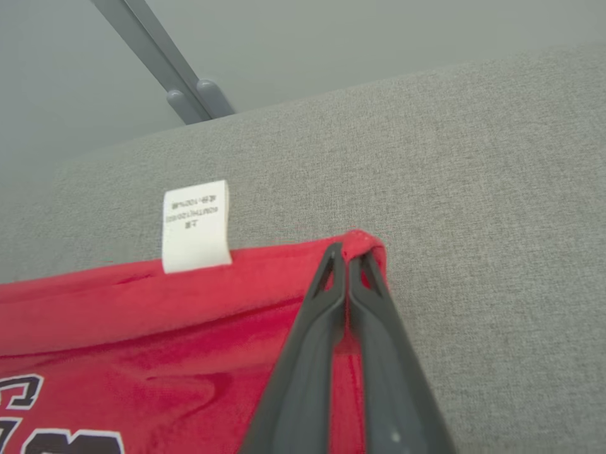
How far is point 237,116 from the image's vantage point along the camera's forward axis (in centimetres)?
30.6

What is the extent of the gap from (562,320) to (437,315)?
0.06m

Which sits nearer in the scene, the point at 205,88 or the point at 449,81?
the point at 449,81

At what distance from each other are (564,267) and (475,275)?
0.149 ft

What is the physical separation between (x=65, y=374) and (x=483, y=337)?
0.795 ft

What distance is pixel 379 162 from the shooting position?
0.707 feet

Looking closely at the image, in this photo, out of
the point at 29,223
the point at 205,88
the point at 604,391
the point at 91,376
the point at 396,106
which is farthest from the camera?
the point at 205,88

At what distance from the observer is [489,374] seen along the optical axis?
5.30 inches

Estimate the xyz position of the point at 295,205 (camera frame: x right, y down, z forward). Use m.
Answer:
(-0.005, -0.015, 0.217)

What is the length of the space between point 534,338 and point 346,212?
121 mm

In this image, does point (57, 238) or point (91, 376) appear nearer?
point (91, 376)

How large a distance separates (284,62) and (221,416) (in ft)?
1.83

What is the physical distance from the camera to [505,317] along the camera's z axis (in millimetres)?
144

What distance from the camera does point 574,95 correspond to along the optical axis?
7.86 inches

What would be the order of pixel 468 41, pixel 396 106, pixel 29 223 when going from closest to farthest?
pixel 396 106 < pixel 29 223 < pixel 468 41

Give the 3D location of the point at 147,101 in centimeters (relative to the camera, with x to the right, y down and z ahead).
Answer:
(-30.9, -25.0, 64.9)

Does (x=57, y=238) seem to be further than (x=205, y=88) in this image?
No

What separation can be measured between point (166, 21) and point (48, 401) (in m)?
0.54

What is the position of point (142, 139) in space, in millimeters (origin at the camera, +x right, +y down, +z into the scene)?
(-161, -89, 331)

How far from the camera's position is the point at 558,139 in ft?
0.61

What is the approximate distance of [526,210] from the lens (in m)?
0.17

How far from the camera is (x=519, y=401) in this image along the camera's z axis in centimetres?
12.7

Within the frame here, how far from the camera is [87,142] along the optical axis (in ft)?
2.45
